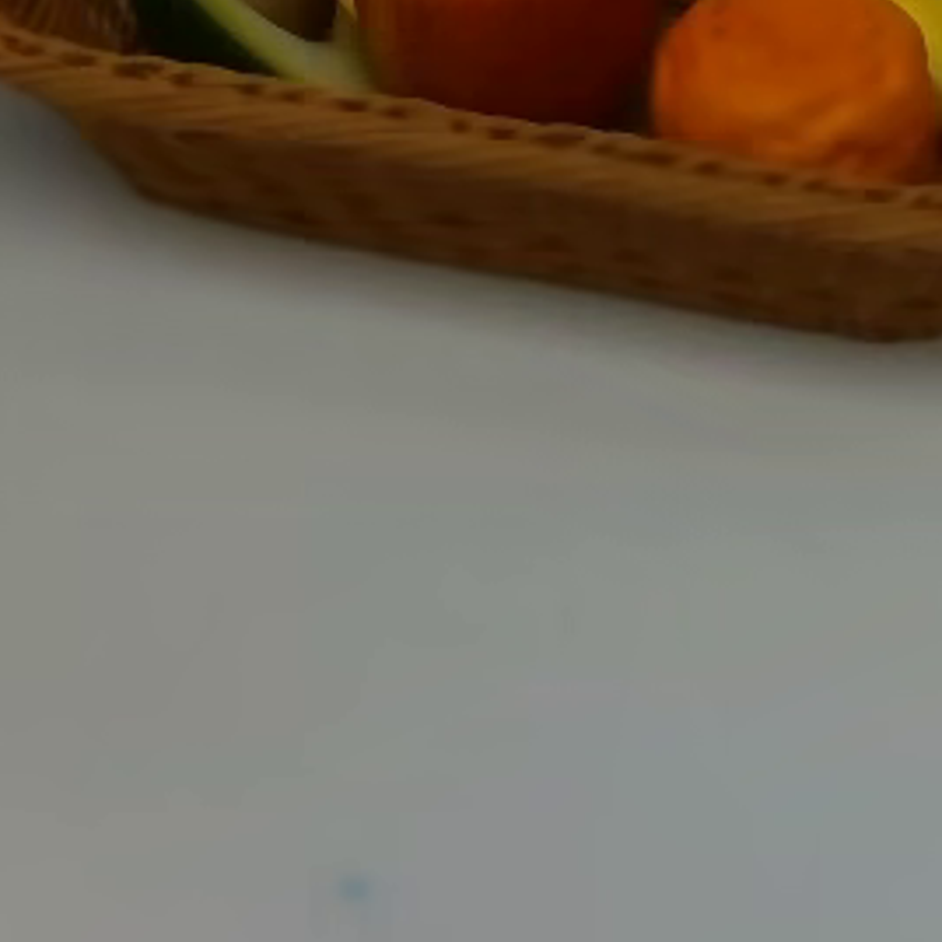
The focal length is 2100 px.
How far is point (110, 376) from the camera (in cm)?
53.6
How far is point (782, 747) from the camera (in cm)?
46.8
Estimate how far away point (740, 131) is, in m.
0.522
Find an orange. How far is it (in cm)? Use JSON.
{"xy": [789, 68], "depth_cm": 52.6}
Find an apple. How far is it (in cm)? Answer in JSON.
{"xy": [509, 5], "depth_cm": 52.8}
